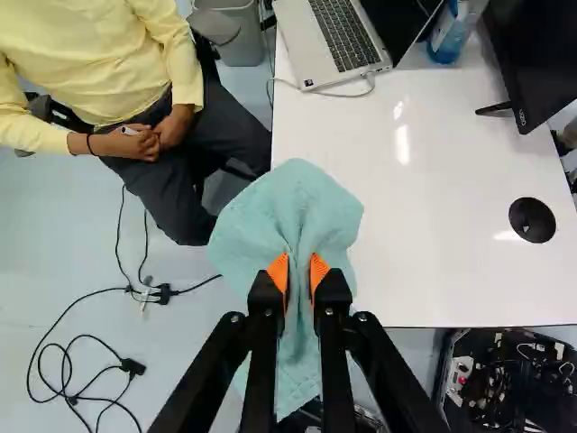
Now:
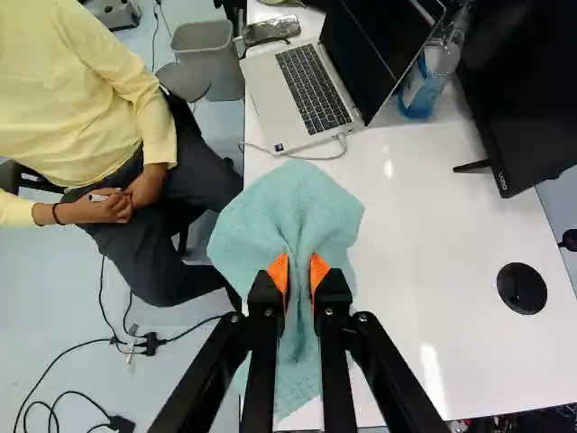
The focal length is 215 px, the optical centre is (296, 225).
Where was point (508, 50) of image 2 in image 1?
out of view
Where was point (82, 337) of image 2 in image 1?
[98, 286]
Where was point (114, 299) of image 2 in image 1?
[131, 252]
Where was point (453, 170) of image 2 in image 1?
[476, 112]
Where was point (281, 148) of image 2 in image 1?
[311, 83]
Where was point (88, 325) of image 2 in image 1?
[103, 275]
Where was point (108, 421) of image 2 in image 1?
[120, 363]
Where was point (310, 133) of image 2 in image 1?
[339, 70]
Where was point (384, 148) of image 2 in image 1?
[410, 89]
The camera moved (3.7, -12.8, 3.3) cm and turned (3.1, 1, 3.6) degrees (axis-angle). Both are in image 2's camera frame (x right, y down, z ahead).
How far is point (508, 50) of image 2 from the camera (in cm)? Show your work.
Same point in image 1: out of view, so can't triangulate
Depth ≈ 34.4 cm
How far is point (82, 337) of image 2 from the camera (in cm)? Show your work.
Same point in image 1: (98, 286)
Lens distortion: too large to triangulate
Depth ≈ 113.4 cm
